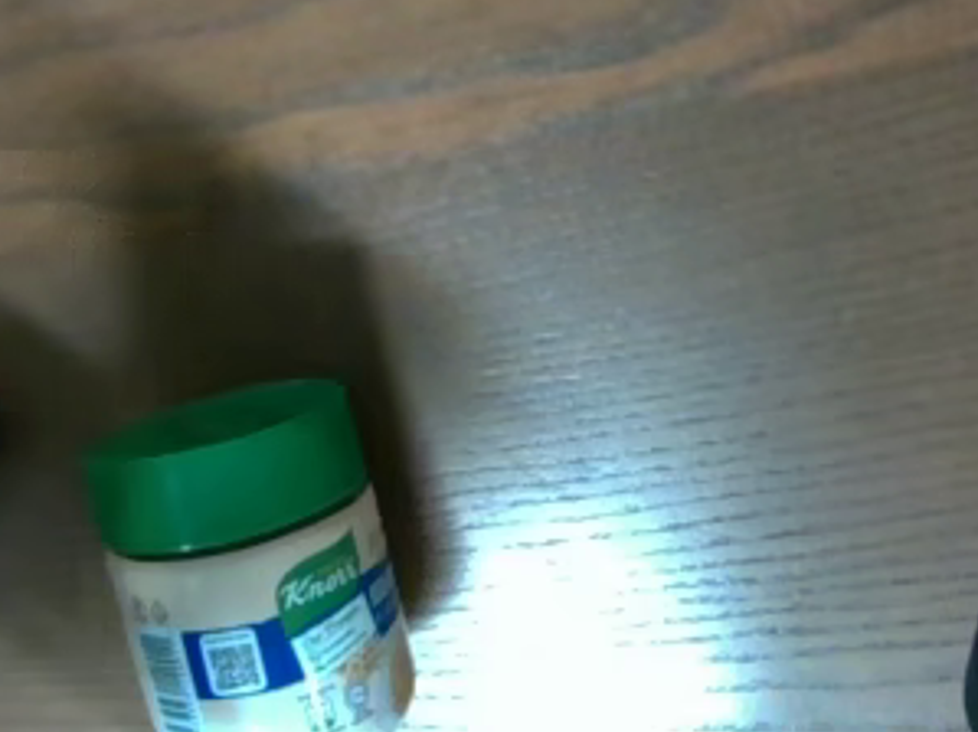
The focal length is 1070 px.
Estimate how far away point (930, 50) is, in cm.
23.0
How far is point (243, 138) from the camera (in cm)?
27.9
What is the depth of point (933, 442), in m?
0.25
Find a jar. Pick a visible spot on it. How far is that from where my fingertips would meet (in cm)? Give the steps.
Where the fingertips would meet: pixel (403, 705), depth ≈ 9.5 cm
Jar: pixel (230, 485), depth ≈ 23.1 cm
Forward = object depth - fingertip depth = 23.1 - 9.5 = 13.6 cm
Right of the fingertips ≈ -3.8 cm
Down from the fingertips ≈ 0.2 cm
Total distance = √(forward² + right² + down²) = √(13.6² + (-3.8)² + 0.2²) = 14.1 cm
